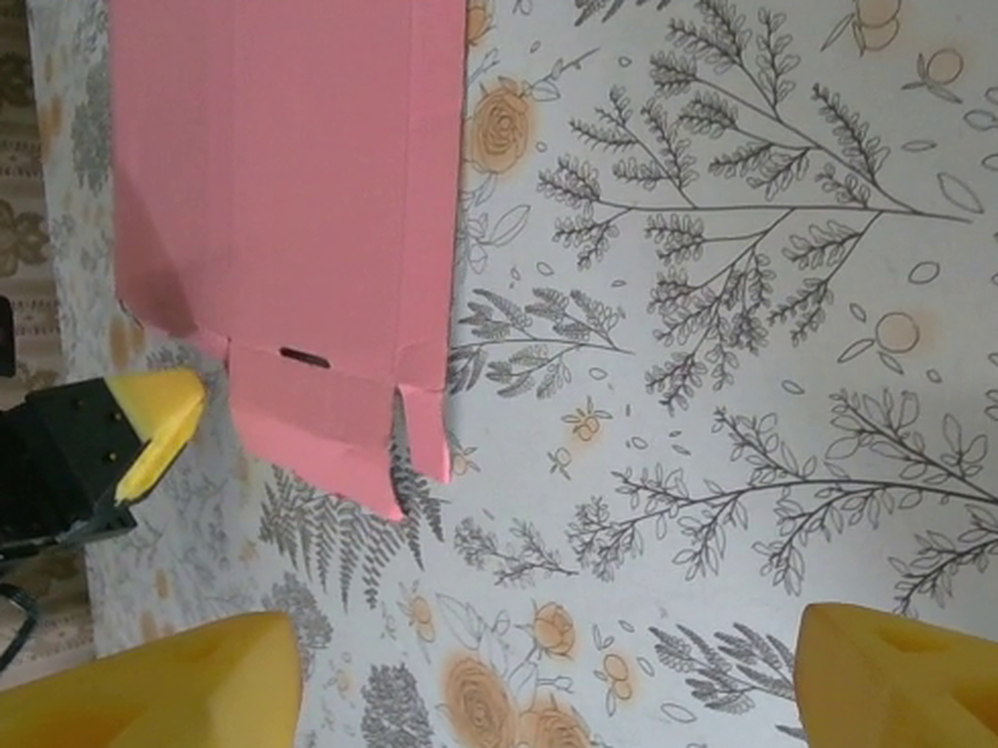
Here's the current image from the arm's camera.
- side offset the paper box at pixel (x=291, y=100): 10 cm left.
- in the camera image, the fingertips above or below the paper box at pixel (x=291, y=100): Below.
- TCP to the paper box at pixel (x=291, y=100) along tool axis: 28 cm.
